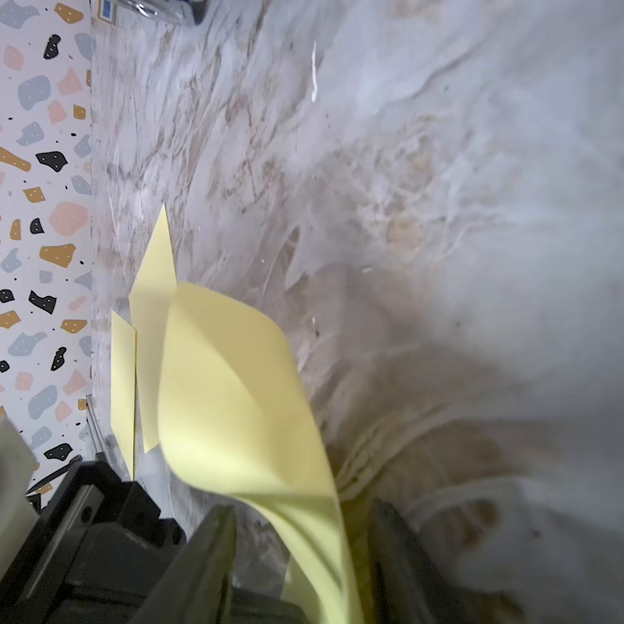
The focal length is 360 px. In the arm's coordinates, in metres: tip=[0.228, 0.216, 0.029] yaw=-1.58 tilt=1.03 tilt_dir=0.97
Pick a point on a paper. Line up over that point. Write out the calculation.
Paper: at (123, 334)
Going straight down, the gripper lands at: (311, 519)
Error right in the picture ≈ -0.349 m
Error up in the picture ≈ 0.043 m
Picture right, in the arm's axes = (cos(yaw), sin(yaw)) = (cos(-1.58), sin(-1.58)) = (-0.009, -1.000)
Picture up, in the arm's axes = (-sin(yaw), cos(yaw)) = (1.000, -0.009)
Move = error right × picture right + error up × picture up = -0.349 × (-0.009, -1.000) + 0.043 × (1.000, -0.009) = (0.046, 0.349) m
Goal = tip + move = (0.228, 0.216) + (0.046, 0.349) = (0.274, 0.565) m
Distance to move = √(0.046² + 0.349²) = 0.352 m
Lined up before the move (within 0.02 m)? 0.352 ≥ 0.02, so no
